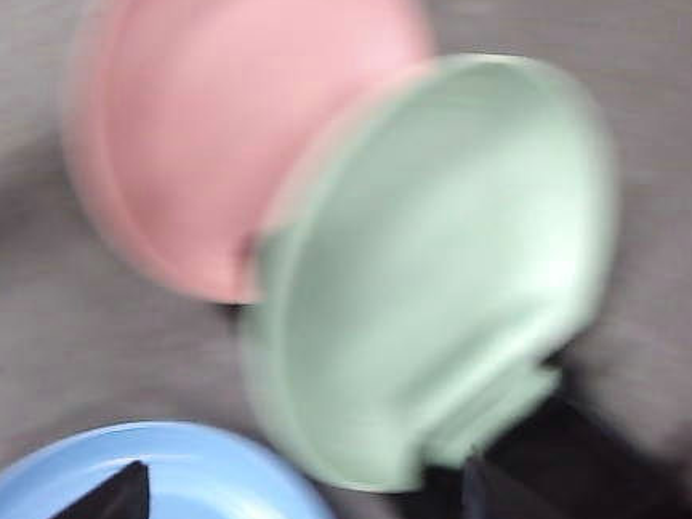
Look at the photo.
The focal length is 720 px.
If a hand at the photo's centre retreats from the pink plate located at (231, 39), does it go right or left?
A. right B. left
A.
If the robot was trying to centre the pink plate located at (231, 39), did its aim overshoot to the left?
A. no B. yes
A.
